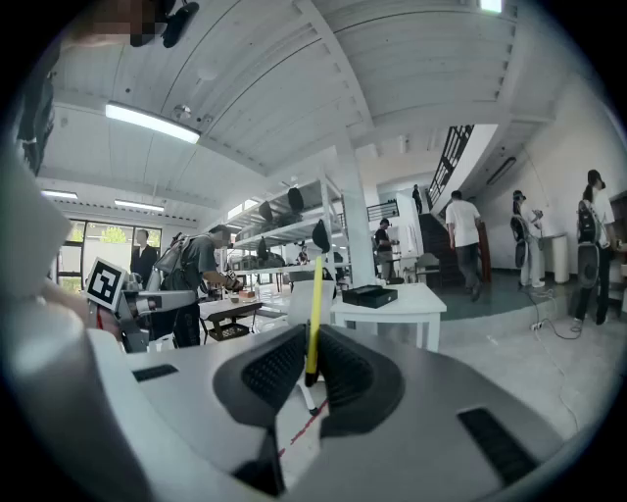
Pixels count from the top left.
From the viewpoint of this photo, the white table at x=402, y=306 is 0.68 m away.
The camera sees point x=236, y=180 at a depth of 2.62 m.
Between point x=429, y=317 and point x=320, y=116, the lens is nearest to point x=429, y=317.
